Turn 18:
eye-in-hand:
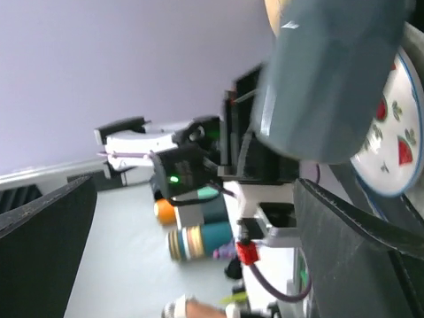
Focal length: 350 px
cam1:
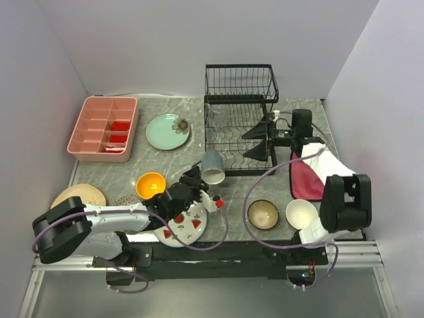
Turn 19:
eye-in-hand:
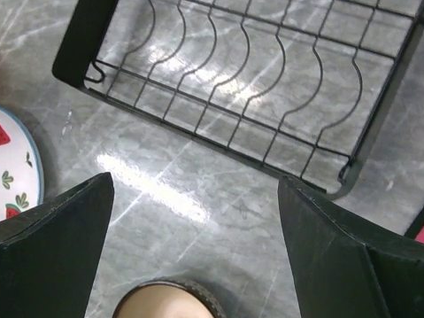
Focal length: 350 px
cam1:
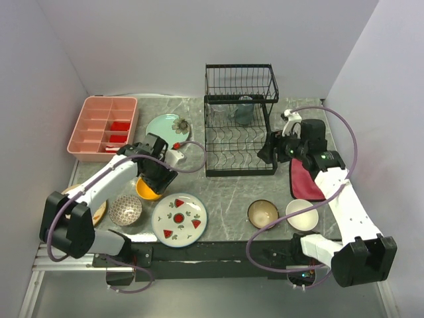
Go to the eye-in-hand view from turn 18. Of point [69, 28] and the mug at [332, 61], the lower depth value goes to the mug at [332, 61].
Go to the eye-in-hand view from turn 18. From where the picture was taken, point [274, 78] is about 0.221 metres away.
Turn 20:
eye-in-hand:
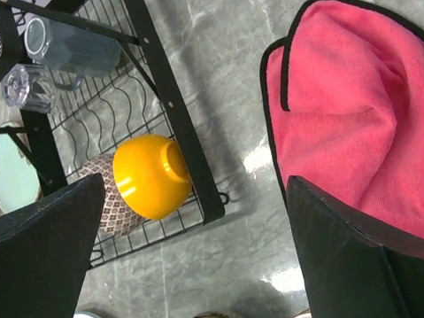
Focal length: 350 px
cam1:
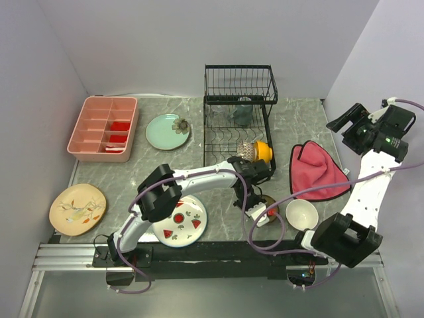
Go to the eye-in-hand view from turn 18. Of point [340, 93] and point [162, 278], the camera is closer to point [340, 93].
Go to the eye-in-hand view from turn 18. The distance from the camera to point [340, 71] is 0.196 metres.
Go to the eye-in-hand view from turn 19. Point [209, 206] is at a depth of 0.355 metres.
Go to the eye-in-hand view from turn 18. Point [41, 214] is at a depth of 0.100 metres.
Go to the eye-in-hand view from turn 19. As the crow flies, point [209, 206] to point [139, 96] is 0.137 metres.
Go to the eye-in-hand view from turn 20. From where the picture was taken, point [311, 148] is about 0.381 metres away.
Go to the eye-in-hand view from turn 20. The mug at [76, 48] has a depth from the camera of 0.455 metres.
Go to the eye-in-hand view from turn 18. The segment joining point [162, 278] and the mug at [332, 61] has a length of 3.495 metres.
